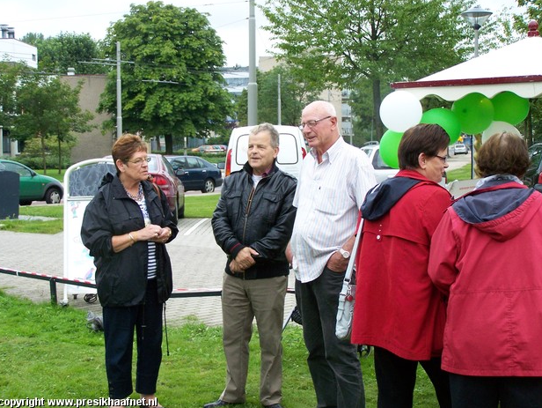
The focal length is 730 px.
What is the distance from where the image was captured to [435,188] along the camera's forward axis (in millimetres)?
3569

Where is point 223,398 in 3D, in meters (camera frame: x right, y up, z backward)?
(-0.34, -1.39, -5.20)

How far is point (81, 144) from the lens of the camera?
70334mm

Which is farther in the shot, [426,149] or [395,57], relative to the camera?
[395,57]

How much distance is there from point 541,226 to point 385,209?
79 cm

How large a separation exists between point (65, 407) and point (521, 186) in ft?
11.7

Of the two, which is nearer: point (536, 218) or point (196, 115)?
point (536, 218)

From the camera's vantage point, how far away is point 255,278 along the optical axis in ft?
16.5

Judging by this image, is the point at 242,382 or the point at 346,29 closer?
the point at 242,382

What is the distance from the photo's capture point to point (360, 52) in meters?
26.1

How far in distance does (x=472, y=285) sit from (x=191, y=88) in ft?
171

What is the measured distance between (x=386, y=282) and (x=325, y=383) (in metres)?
1.46

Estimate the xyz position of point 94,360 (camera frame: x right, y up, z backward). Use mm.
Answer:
(-1534, -1362, -6315)

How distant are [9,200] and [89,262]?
11445 mm

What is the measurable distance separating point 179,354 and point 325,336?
250 cm

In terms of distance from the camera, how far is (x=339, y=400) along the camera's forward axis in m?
4.43

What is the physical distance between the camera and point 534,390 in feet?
9.92

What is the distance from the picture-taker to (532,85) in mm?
5816

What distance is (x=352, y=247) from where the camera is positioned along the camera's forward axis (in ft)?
14.2

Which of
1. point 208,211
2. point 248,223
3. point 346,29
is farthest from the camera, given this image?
point 346,29

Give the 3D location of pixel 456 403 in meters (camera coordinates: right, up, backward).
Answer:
(0.82, -0.88, -3.20)

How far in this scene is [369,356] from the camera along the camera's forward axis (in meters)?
6.55

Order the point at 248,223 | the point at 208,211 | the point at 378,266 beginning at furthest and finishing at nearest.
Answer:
1. the point at 208,211
2. the point at 248,223
3. the point at 378,266
